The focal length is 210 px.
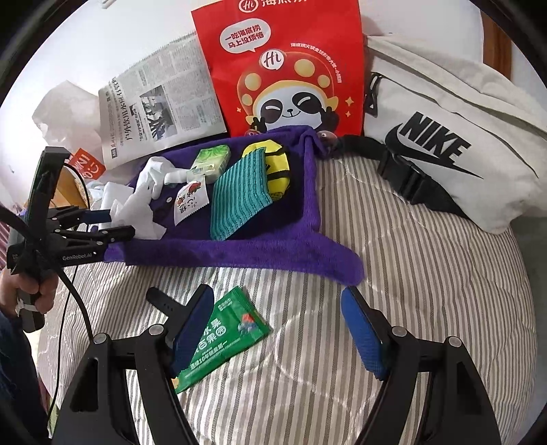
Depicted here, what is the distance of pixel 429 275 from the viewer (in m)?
0.172

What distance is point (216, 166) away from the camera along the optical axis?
0.973ft

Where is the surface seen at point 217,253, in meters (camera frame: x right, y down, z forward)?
(-0.060, 0.020, 0.205)

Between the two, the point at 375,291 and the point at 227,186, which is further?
the point at 227,186

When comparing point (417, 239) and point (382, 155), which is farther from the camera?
point (382, 155)

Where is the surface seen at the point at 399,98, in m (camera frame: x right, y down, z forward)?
(0.159, -0.176, 0.199)

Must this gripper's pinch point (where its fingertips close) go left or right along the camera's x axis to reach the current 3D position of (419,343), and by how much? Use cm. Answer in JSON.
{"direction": "right", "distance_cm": 5.4}

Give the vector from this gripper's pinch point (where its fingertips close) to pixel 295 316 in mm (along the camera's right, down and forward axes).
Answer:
(15, 39, 50)

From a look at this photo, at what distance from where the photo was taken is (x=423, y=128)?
7.43 inches

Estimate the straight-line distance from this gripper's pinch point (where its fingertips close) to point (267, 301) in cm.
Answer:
7.0

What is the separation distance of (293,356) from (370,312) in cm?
10.5

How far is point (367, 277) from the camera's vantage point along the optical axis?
0.618ft

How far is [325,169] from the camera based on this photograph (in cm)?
29.1

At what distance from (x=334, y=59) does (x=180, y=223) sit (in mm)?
313

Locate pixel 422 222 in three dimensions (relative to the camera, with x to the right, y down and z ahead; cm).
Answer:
(17.5, -1.2, 21.1)

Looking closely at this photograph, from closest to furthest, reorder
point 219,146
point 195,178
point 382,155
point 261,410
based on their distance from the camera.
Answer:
point 261,410
point 382,155
point 195,178
point 219,146

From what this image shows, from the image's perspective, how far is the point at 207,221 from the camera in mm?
263

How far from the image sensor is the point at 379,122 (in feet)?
0.804

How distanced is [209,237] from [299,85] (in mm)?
243

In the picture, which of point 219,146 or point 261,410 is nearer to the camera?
point 261,410

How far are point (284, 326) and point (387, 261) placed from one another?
12.0cm

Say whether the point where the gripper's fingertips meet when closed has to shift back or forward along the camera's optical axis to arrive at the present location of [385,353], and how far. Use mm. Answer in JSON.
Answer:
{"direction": "back", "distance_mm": 68}

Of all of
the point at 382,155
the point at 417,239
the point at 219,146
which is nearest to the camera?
the point at 417,239

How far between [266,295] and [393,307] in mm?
121

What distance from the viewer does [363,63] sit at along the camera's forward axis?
0.657 ft

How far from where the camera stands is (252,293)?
19.9 cm

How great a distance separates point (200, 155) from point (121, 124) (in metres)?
0.205
